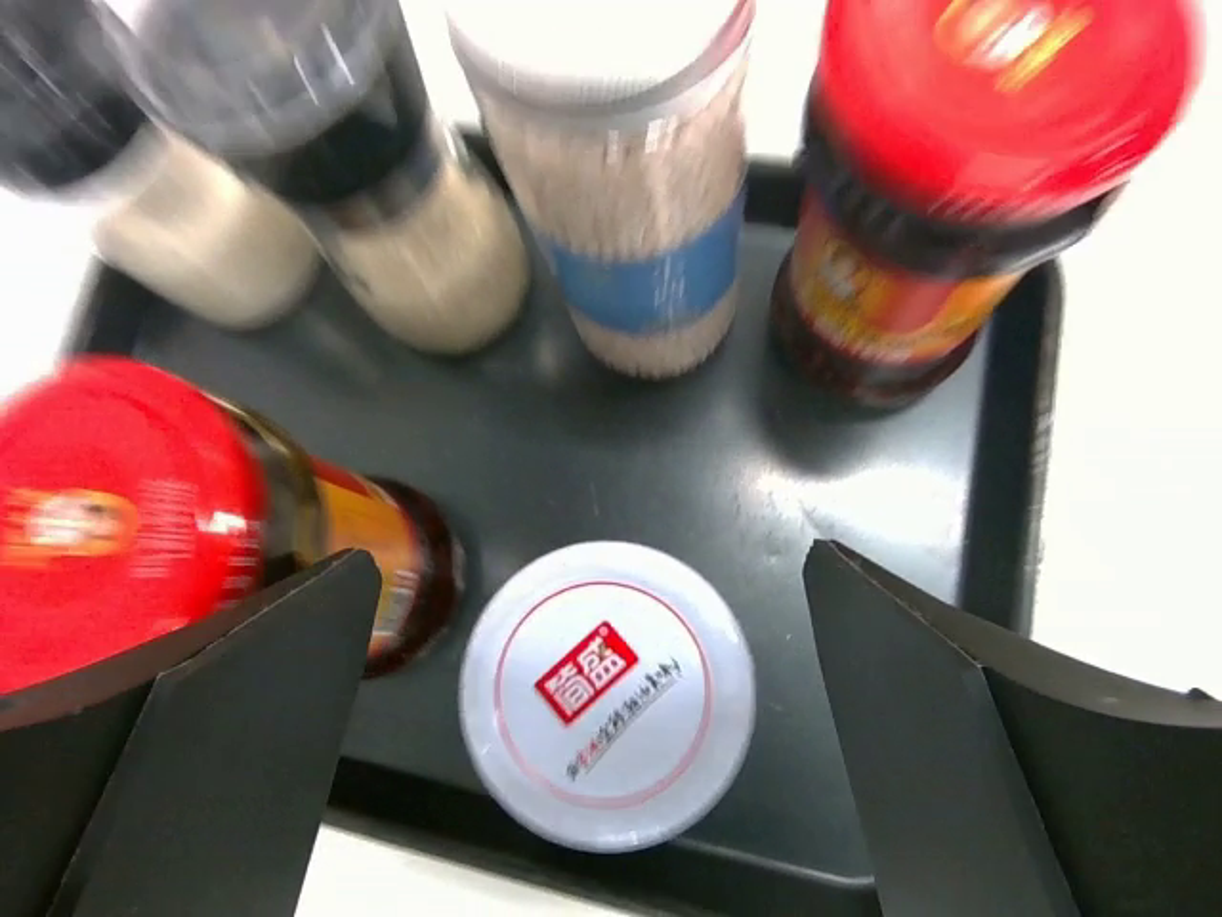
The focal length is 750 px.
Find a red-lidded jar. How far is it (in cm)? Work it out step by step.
Pixel: (978, 128)
Opposite edges: (803, 161), (1100, 215)
Size in the image = √((1100 − 803)² + (215 − 161)²) = 302 px
True size ≈ 5.5 cm
Depth = focal length × true size / size in the image = 750 × 5.5 / 302 = 13.7 cm
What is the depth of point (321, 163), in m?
0.167
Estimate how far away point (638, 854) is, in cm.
23.1
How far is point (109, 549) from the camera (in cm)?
13.0
